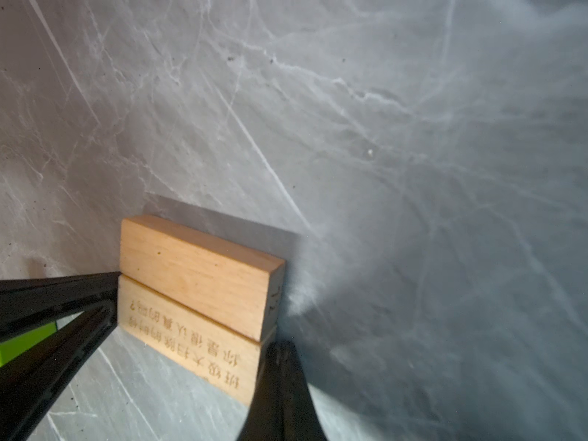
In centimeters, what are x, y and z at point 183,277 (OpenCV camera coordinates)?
(-4.3, 2.1, 9.5)

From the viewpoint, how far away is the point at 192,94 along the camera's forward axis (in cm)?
10.2

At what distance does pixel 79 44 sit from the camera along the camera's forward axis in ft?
0.41

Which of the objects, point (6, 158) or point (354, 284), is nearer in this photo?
point (354, 284)

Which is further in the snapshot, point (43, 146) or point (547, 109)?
point (43, 146)

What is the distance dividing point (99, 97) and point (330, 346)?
0.16m

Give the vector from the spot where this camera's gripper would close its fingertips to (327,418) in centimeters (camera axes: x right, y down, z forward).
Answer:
(1.8, 2.2, 0.1)

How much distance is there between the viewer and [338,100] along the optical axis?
3.20 inches

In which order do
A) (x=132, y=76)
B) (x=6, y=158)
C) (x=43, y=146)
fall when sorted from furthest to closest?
(x=6, y=158) → (x=43, y=146) → (x=132, y=76)

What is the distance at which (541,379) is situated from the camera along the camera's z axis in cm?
7.1

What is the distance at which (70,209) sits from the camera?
145mm

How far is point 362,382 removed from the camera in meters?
0.09

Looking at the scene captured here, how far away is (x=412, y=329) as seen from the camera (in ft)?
0.27

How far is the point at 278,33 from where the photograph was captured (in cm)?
8.6

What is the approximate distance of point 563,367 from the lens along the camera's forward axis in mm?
69

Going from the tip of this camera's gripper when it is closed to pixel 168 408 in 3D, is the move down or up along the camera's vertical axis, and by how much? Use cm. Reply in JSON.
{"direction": "down", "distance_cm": 4.6}

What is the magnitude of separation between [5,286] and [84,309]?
0.03 metres

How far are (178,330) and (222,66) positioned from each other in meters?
0.10

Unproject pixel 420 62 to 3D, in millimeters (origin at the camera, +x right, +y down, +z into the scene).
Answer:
(36, -43, 72)

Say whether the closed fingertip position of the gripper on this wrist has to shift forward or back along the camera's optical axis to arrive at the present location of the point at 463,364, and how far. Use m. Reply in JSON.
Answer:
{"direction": "back", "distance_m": 0.018}

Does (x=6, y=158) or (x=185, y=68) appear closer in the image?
(x=185, y=68)

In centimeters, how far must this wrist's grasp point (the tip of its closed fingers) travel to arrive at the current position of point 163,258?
5.8

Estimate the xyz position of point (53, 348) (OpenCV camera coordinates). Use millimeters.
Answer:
(-106, 53, 104)

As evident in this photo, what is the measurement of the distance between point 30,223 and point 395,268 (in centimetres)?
23.5

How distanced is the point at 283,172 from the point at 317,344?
0.06m

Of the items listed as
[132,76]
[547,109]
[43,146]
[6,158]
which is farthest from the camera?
[6,158]

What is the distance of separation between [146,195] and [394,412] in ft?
0.44
